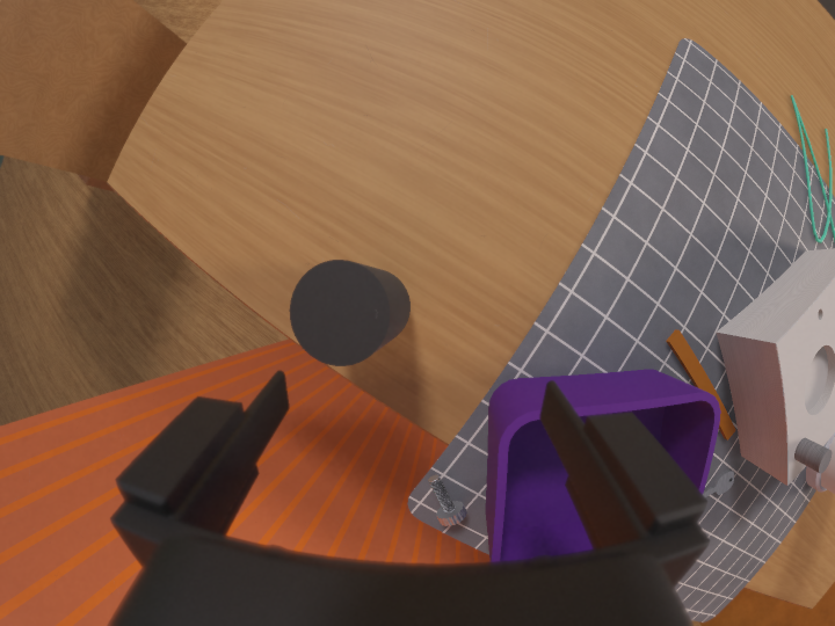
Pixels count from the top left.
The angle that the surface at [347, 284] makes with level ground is 0°.
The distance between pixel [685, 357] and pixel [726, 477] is 12.5 cm.
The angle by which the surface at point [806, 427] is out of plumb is 90°.
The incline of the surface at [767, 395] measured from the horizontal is 90°.
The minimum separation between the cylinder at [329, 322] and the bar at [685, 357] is 16.8 cm.
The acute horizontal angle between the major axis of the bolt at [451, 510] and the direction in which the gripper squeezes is 64°.
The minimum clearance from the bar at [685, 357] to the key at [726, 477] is 3.3 cm.
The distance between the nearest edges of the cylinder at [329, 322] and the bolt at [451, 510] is 9.0 cm.
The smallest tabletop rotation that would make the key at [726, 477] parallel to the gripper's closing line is 19°.
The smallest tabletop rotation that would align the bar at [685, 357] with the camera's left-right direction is 46°.
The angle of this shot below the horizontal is 83°.
